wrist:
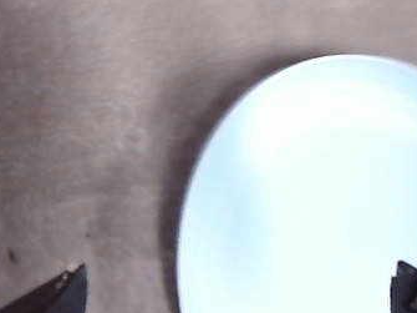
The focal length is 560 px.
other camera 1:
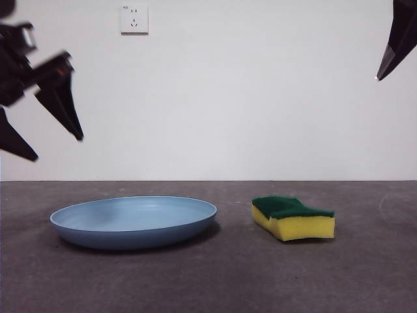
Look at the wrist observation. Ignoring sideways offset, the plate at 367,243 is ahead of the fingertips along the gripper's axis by 0.125 m.
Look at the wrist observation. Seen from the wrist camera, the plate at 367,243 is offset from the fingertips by 0.061 m to the right.
